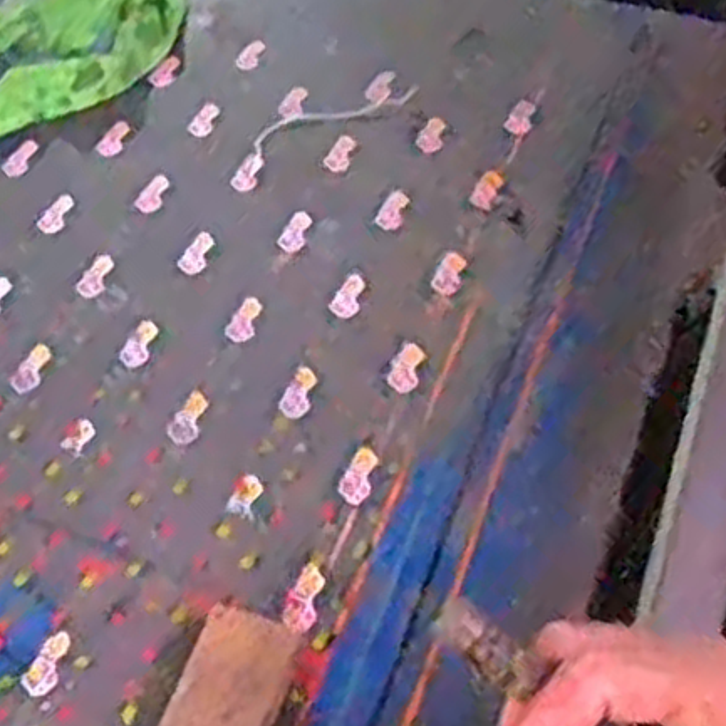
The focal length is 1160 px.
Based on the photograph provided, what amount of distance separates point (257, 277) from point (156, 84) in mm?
198

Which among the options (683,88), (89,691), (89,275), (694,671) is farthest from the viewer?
(683,88)

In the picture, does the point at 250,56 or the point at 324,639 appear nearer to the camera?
the point at 324,639

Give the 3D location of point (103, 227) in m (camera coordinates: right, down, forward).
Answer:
(-0.165, -0.086, 0.727)

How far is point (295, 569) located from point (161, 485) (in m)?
0.09

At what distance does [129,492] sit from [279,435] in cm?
8.6

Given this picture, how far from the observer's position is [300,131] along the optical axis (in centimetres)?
78.4

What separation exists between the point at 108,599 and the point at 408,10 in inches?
19.58

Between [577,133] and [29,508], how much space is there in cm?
42.7

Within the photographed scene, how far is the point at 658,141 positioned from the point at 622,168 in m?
0.03

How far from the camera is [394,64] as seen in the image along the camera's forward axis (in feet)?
2.71

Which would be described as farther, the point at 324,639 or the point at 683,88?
the point at 683,88

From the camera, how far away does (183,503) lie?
0.60 m

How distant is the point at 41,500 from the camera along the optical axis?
606 millimetres

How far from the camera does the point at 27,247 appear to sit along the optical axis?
2.356 ft

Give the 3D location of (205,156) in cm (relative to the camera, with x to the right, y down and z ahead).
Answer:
(-10.5, -13.8, 76.7)

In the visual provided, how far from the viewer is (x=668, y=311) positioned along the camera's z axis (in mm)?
708

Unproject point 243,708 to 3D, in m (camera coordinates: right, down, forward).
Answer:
(-0.054, 0.155, 0.521)

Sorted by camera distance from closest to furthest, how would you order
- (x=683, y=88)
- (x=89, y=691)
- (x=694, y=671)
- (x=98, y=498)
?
(x=694, y=671) < (x=89, y=691) < (x=98, y=498) < (x=683, y=88)

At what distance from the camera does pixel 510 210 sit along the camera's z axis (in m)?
0.73

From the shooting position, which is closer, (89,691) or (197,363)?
(89,691)

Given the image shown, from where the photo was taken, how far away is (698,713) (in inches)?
14.48

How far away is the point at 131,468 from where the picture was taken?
0.62 metres
